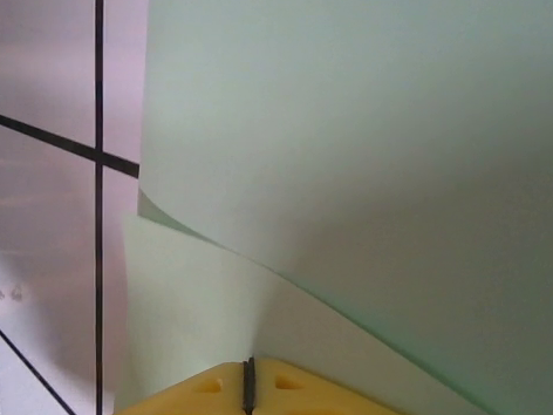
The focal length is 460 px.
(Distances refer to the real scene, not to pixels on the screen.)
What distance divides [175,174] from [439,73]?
2.40 inches

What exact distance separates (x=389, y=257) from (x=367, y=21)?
0.036 m

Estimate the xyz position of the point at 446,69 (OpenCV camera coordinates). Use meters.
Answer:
(0.023, -0.019, 0.065)

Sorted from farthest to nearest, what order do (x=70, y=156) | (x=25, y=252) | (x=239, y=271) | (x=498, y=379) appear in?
1. (x=25, y=252)
2. (x=70, y=156)
3. (x=239, y=271)
4. (x=498, y=379)

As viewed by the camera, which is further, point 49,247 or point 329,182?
point 49,247

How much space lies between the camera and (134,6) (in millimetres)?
105

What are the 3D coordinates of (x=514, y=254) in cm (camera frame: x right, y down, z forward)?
(3.1, 0.6, 6.3)

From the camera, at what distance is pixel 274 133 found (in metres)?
0.085

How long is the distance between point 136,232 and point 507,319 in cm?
8.7

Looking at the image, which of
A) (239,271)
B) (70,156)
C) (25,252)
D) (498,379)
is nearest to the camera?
(498,379)

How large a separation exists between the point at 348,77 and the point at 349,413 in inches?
2.02

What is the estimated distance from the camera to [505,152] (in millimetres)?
62

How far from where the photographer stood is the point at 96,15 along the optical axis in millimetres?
115

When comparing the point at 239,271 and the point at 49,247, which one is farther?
the point at 49,247

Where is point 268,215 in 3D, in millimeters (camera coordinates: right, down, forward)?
(-2, 1, 89)

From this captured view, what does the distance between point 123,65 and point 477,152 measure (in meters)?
0.084

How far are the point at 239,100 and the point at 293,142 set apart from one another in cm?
1.5

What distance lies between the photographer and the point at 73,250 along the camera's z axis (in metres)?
0.143

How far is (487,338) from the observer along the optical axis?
0.067m

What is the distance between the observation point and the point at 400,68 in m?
0.069

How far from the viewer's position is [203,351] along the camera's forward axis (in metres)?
0.106

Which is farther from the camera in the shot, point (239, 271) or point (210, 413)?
point (239, 271)

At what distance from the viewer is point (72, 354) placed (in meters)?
0.156
